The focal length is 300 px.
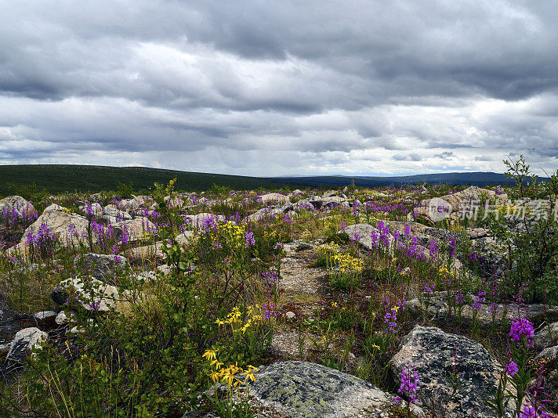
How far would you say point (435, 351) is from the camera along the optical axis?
325cm

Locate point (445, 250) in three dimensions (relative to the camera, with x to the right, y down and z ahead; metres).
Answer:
(3.61, 0.90, 6.41)

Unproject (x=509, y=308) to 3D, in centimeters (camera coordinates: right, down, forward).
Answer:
(332, 144, 424)

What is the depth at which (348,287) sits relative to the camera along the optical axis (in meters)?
5.53

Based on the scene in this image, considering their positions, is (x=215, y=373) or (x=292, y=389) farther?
(x=292, y=389)

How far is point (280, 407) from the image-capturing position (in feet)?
8.13

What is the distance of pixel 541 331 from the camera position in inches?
142

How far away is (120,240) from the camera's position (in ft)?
28.8

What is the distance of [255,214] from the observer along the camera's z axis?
11805 millimetres

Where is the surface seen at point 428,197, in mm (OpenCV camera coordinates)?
(7691, -571, 15261)

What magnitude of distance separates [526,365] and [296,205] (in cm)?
1150

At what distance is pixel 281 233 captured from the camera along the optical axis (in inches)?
356

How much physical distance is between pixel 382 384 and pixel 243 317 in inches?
75.3

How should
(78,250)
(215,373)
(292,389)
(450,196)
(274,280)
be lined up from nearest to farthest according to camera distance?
(215,373), (292,389), (274,280), (78,250), (450,196)

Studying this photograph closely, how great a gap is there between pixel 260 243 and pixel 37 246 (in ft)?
18.1

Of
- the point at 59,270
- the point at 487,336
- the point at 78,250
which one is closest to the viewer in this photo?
the point at 487,336

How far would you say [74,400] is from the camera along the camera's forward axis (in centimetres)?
246

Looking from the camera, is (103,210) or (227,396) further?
(103,210)

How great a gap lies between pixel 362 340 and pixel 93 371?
3031mm

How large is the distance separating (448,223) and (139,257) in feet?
30.6

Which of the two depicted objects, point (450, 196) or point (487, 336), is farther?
point (450, 196)

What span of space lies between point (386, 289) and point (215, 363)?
12.2 ft

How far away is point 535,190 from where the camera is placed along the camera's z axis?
4.77 m
